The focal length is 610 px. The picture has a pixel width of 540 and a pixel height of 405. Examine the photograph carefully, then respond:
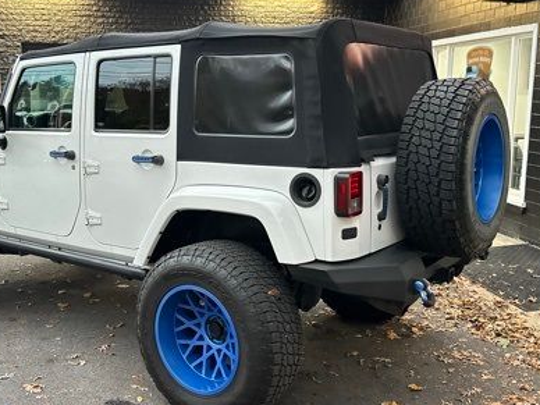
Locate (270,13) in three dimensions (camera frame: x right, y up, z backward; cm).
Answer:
(1, 331, -1050)

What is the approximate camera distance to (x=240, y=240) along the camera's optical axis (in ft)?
11.8

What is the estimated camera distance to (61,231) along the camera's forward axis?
414 cm

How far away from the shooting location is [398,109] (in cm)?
359

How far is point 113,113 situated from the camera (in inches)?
148

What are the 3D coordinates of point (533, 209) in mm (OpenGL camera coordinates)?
(3049, -77, -7128)

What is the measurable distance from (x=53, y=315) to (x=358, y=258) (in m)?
2.90

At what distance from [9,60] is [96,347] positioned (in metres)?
7.47

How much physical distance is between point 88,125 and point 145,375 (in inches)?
64.4

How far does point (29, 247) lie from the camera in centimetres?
437

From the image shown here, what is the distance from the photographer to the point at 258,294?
3008mm

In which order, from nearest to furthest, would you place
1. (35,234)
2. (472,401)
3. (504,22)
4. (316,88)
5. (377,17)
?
(316,88), (472,401), (35,234), (504,22), (377,17)

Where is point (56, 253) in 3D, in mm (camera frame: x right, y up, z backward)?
(-1497, -360, -4202)

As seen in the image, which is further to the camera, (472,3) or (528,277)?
(472,3)

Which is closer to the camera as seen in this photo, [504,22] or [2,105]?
[2,105]

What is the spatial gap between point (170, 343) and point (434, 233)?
1.56 m

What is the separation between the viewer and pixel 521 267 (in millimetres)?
6245

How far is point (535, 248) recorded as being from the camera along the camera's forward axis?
7012mm

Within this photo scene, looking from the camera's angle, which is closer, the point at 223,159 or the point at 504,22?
the point at 223,159

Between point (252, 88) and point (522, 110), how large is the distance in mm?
5282

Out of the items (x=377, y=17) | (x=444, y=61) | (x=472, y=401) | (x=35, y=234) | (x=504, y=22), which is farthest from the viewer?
(x=377, y=17)

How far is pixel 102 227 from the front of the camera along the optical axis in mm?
3882

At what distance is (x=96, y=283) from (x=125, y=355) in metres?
1.69
